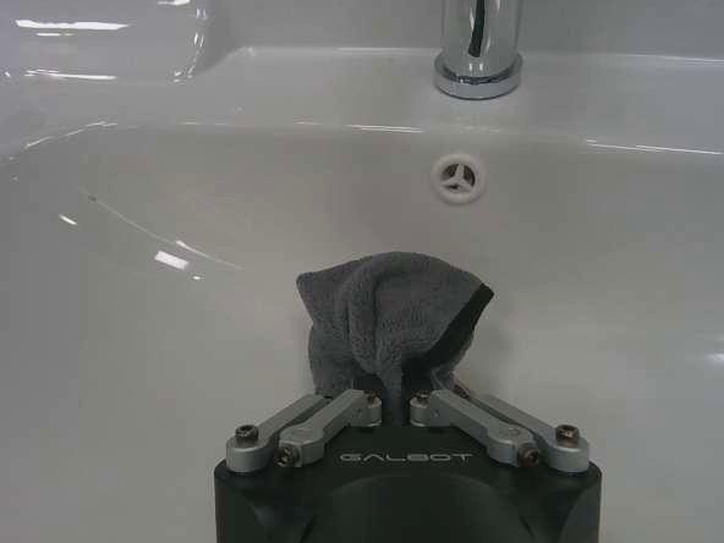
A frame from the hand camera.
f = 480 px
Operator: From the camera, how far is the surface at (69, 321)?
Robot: ~0.297 m
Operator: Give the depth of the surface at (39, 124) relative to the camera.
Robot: ~0.296 m
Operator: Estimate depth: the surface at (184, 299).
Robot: ~0.307 m
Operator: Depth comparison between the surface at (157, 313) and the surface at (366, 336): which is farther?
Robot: the surface at (157, 313)
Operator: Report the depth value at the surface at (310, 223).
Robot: ~0.289 m
